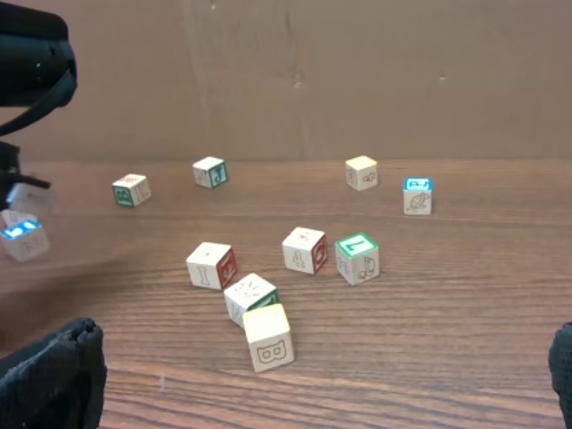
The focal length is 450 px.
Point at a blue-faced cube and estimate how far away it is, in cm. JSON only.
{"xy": [417, 186], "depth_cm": 48.3}
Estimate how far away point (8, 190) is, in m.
0.33
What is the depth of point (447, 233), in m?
0.45
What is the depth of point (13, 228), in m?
0.46
